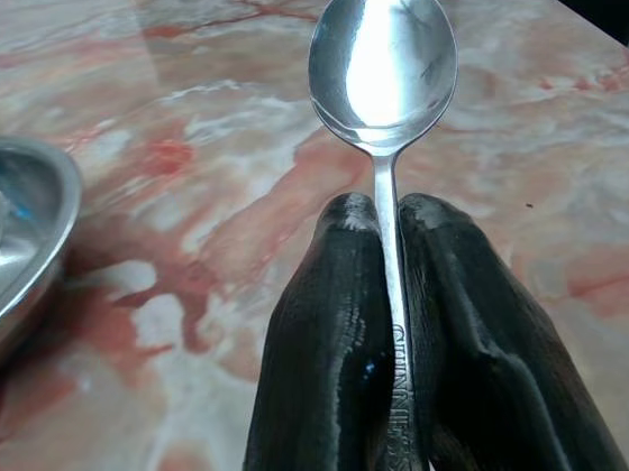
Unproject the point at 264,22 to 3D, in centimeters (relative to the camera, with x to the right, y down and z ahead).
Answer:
(-5.0, -21.4, 45.3)

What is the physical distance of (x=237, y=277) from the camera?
0.648ft

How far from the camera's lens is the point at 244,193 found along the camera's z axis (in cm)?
24.2

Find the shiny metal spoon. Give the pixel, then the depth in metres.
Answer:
[384,58], 0.120 metres

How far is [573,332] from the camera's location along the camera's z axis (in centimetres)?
16.3

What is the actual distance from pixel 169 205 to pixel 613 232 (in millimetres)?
213

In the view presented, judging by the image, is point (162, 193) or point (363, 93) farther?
point (162, 193)

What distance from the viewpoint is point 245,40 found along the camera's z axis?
41.9 centimetres

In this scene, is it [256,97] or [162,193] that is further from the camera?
[256,97]

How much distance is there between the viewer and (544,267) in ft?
0.61

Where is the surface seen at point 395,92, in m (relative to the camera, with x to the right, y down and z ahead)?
(0.021, -0.038, 0.119)

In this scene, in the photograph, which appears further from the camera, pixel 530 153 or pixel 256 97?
pixel 256 97

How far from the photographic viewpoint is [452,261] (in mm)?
68

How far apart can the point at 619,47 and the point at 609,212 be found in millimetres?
210

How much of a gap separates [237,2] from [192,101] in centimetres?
25.4

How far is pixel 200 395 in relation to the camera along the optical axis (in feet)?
0.52

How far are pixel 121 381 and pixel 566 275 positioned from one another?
177mm

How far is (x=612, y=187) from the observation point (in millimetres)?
219
